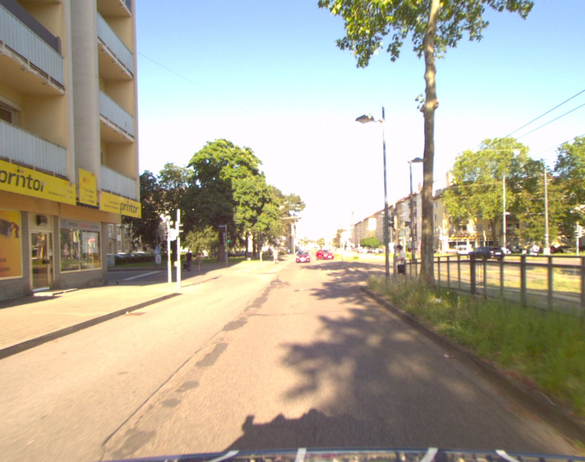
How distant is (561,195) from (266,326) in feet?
189

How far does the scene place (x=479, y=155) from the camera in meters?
70.6

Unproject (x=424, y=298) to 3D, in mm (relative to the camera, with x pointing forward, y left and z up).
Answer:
(8705, -3054, -1573)

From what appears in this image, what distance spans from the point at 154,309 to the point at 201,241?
59895mm

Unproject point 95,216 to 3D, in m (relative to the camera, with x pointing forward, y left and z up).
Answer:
(17.73, 8.77, 0.61)

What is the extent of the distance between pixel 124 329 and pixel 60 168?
706cm

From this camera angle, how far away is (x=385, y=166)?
1366cm

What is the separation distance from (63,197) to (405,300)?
1107cm

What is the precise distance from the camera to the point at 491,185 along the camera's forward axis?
2633 inches

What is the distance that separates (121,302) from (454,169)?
243 feet

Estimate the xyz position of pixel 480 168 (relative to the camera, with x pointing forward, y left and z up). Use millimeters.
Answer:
(67414, -33115, 10745)

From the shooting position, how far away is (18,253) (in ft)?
42.6

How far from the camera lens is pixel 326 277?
2158 centimetres

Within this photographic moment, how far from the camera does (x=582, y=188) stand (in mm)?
56641

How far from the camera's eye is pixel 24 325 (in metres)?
8.53

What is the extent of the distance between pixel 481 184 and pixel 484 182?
0.58 meters

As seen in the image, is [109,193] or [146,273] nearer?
[109,193]

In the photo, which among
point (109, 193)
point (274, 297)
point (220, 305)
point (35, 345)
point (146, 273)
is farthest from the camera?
point (146, 273)

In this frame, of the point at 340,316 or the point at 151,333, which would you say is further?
the point at 340,316

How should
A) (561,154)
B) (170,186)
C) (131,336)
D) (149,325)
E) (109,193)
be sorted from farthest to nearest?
(561,154) → (170,186) → (109,193) → (149,325) → (131,336)

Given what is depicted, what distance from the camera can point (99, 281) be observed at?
18.2 metres

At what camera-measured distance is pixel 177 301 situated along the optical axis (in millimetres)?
13423
